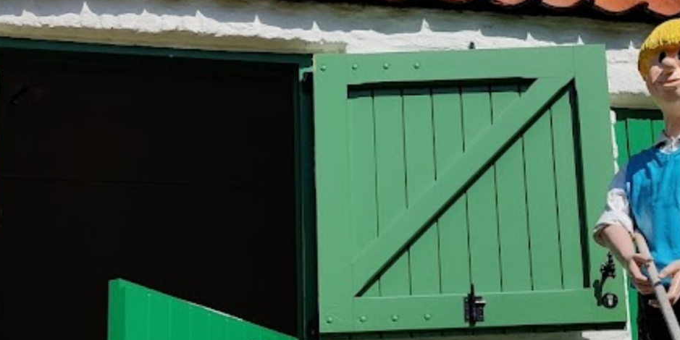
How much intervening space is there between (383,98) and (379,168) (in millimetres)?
277

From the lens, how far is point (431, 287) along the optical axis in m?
5.37

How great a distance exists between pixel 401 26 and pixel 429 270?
1.05 meters

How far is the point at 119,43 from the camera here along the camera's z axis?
5722 millimetres

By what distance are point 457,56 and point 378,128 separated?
0.41m

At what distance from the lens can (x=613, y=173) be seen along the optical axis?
5.58 metres

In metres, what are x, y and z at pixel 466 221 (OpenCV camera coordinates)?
(0.46, 0.19, 5.45)

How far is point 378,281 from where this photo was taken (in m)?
5.37

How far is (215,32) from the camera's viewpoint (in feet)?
18.7

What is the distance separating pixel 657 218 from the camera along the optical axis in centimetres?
412

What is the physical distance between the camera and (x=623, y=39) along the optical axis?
601 cm

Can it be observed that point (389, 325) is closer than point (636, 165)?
No

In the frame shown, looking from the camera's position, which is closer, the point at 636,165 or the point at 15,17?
the point at 636,165

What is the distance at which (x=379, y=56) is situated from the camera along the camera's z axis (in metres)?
5.62

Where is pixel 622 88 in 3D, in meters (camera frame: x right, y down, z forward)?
(1.12, -0.32, 5.90)

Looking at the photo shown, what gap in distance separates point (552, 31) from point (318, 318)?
1540 millimetres

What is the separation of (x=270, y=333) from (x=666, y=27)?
1.80 metres

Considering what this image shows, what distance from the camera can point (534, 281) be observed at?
17.6ft

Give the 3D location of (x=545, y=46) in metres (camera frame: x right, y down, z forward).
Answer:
(0.79, -0.48, 5.76)

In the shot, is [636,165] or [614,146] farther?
[614,146]

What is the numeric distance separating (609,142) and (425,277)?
85 cm
